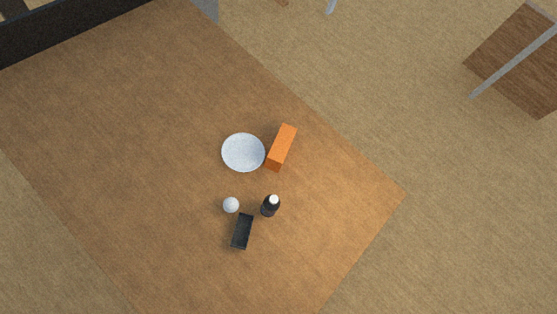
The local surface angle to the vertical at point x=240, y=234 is 90 deg.
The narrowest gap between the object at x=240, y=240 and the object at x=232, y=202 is 1.2 centimetres.
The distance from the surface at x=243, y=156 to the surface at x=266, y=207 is 25.9 centimetres.
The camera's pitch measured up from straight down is 27 deg.
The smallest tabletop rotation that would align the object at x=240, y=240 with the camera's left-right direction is 78 deg.
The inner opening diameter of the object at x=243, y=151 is 16.4 centimetres.
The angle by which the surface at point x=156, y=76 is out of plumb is 90 deg.
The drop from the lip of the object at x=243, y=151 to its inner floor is 1.1 centimetres.
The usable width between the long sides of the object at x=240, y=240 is 5.2 centimetres.
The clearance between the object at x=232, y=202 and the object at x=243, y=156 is 11.0 centimetres.
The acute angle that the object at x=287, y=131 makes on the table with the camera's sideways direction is 69 deg.
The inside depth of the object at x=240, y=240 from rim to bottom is 3.6 centimetres.
